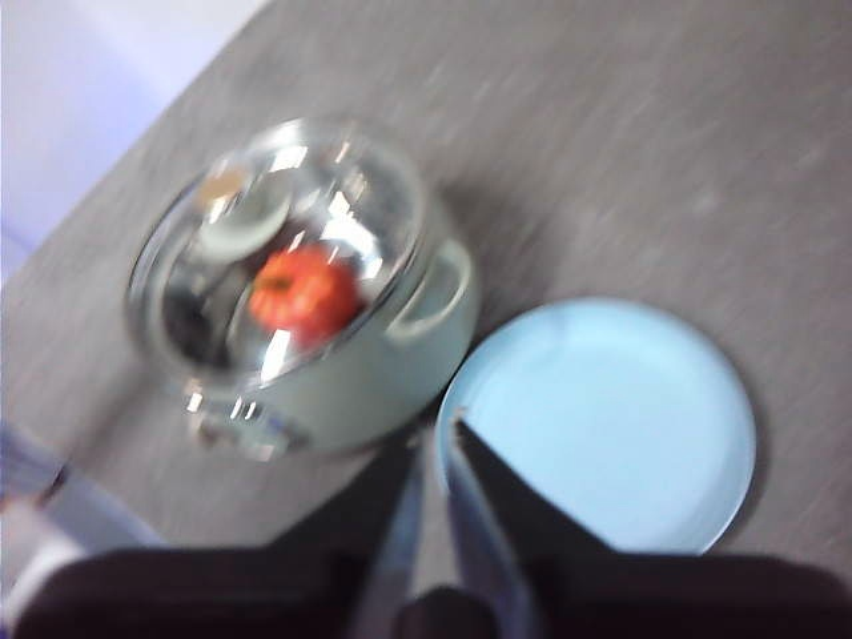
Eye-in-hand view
Report fingertip-to-blue plate @ (610, 405) range.
1: 31.0 centimeters 2: 18.0 centimeters
1
